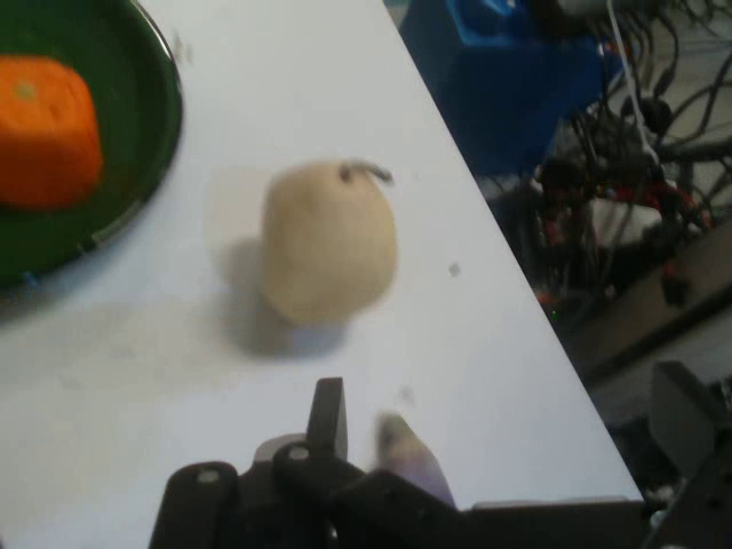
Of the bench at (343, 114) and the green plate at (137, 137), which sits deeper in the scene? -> bench
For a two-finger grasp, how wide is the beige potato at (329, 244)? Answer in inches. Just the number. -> 2.5
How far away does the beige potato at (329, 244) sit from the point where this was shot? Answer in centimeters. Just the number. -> 30.1
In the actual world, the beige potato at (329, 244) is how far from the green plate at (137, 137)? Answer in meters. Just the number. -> 0.135
